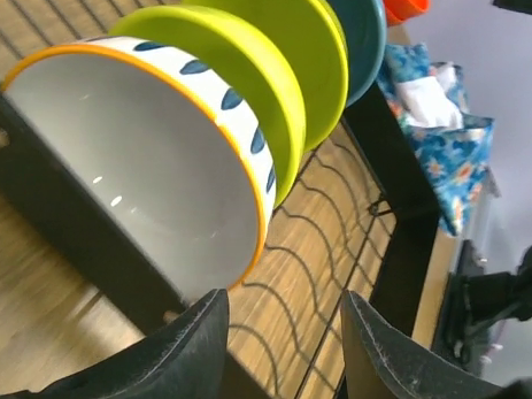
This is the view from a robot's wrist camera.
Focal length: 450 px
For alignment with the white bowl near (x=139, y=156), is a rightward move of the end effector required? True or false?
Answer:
false
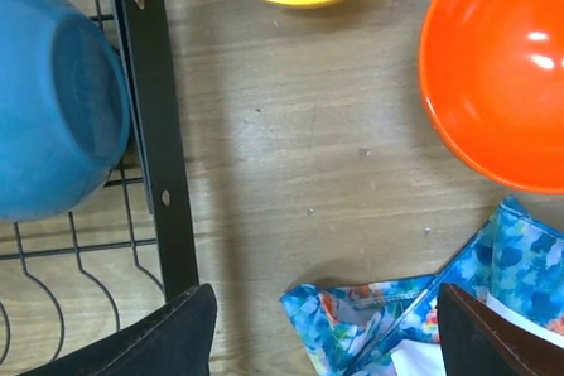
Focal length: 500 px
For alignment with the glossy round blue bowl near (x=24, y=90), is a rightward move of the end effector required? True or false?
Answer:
false
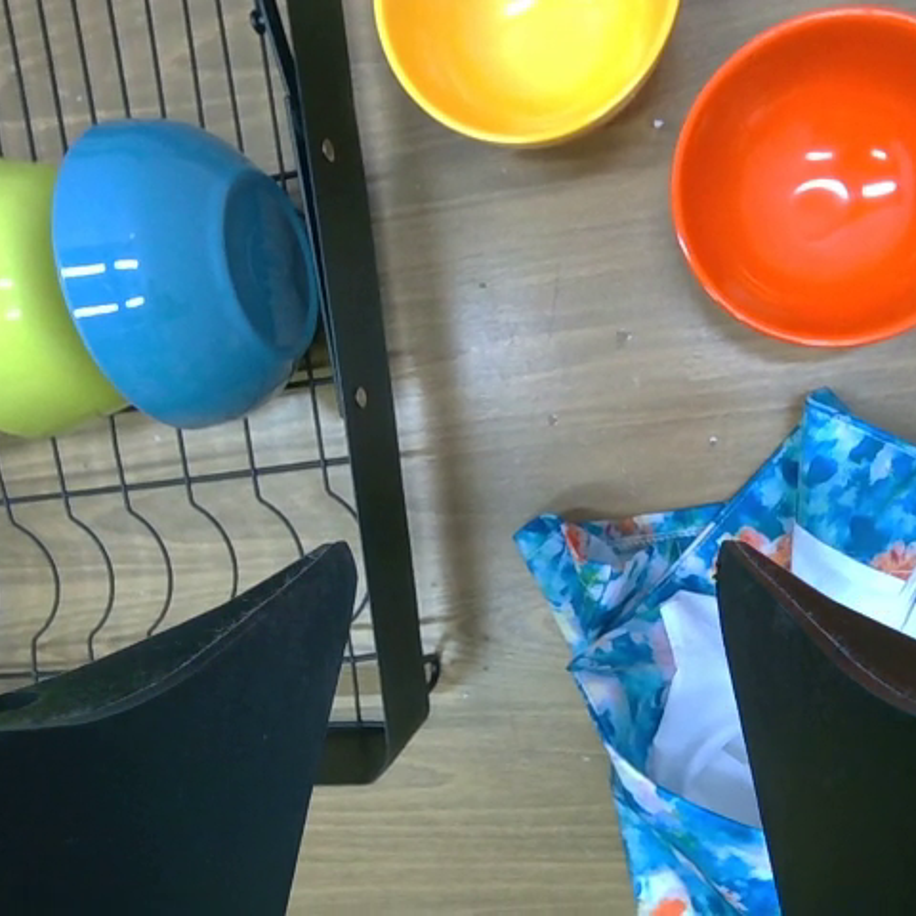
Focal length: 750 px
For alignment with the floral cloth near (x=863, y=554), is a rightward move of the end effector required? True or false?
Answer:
true
